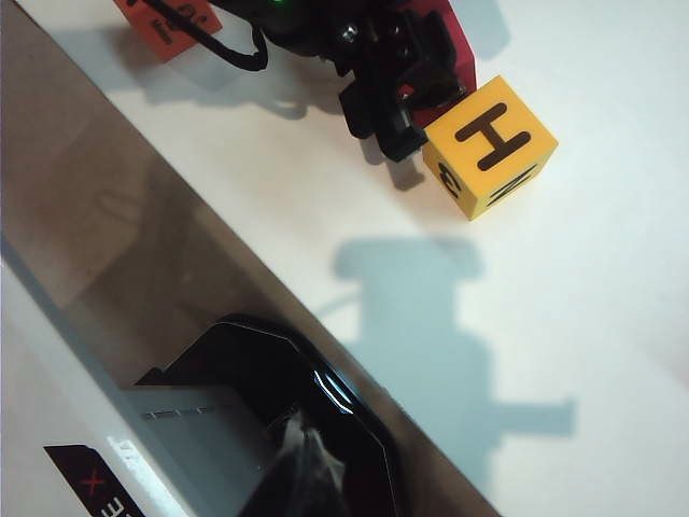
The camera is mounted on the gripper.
Question: fingertips to the yellow block, forward component along the gripper's pointing direction only, in cm?
Answer: Roughly 19.0 centimeters.

Question: Which way is the yellow block from the fingertips, left or right, and how far, in cm?
Answer: 7.8 centimeters to the right.

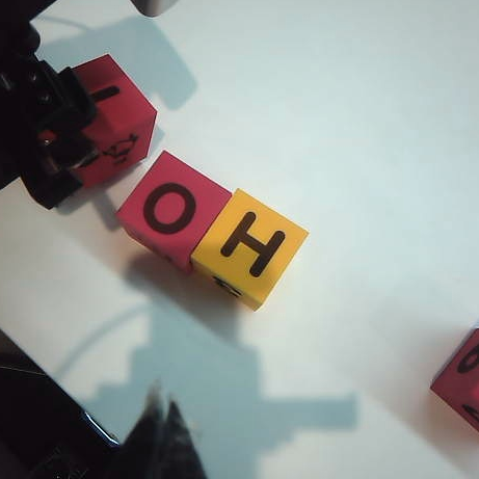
Question: fingertips to the yellow block, forward component along the gripper's pointing direction only, in cm?
Answer: Roughly 16.4 centimeters.

Question: Which way is the yellow block from the fingertips, left or right, and how far, in cm?
Answer: 2.9 centimeters to the right.

